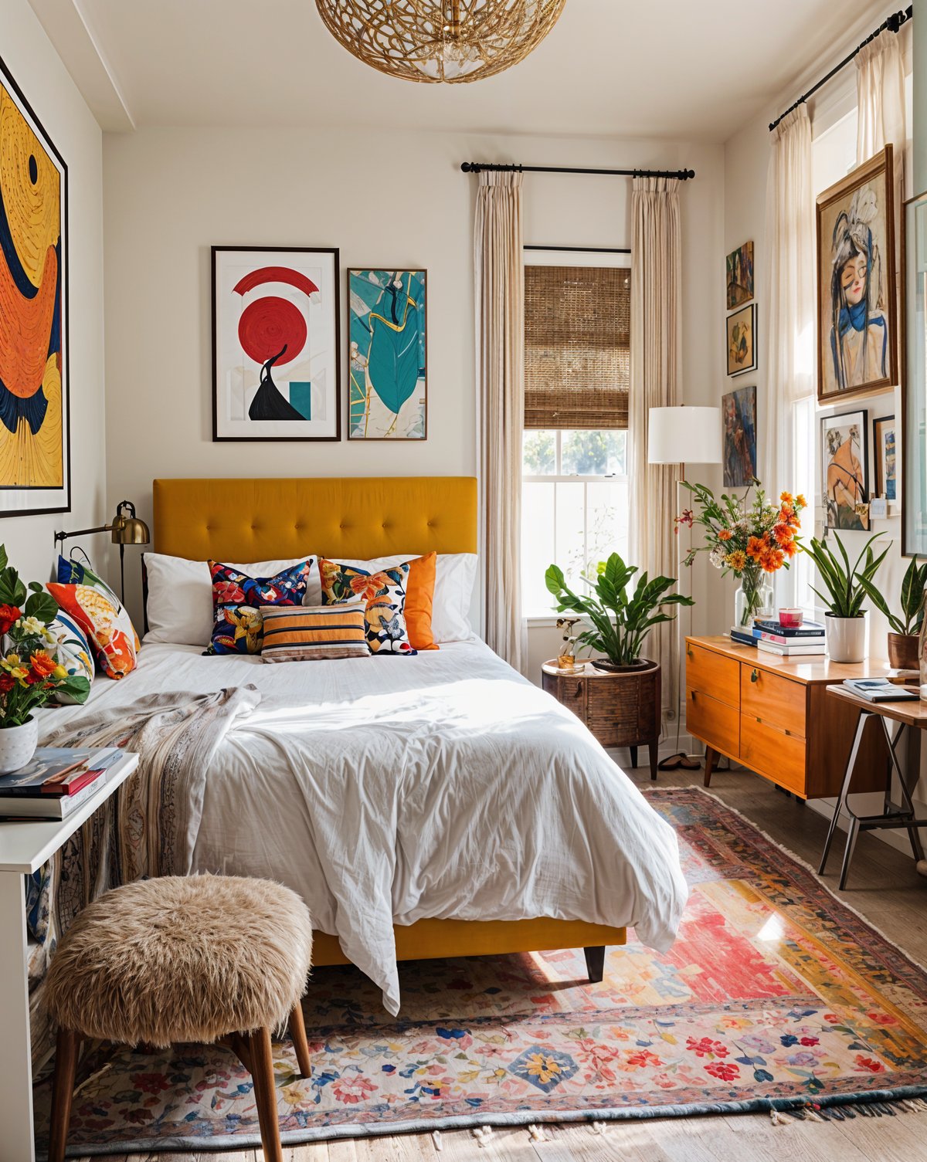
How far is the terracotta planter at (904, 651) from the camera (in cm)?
312.7
